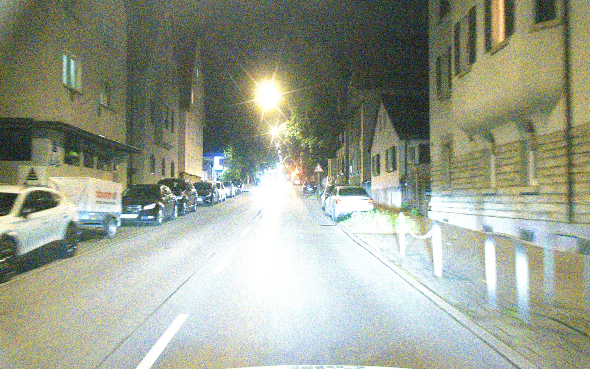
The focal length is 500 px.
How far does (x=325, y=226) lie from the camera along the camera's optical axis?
18.6 metres

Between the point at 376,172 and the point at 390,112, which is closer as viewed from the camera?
the point at 390,112

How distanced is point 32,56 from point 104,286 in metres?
13.3

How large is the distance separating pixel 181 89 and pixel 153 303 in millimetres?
35133

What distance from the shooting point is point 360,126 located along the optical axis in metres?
41.2

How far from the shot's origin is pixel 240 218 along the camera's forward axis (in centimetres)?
2165

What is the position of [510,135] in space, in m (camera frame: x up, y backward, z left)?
(1.22, -13.85, -5.88)

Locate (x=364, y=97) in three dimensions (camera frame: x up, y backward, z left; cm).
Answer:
(636, -3915, -509)

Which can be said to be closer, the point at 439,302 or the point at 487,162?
the point at 439,302

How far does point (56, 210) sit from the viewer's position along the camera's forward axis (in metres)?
10.3

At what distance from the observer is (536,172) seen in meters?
13.1

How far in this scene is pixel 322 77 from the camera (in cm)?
4087

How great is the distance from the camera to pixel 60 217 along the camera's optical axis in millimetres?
10183

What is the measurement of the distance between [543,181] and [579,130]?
1.76 m

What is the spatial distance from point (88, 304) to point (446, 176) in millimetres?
15795

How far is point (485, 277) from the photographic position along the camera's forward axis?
8131 millimetres

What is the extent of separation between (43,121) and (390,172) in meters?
18.7

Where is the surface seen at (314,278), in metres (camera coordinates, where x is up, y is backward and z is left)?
(-1.53, -8.26, -0.25)

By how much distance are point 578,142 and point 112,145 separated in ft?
60.9

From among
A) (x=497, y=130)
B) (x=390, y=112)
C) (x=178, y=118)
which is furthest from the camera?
(x=178, y=118)

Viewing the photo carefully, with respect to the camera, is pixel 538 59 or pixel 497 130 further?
pixel 497 130

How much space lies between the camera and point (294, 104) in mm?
44697

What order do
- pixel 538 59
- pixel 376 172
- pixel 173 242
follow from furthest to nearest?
pixel 376 172 > pixel 173 242 > pixel 538 59
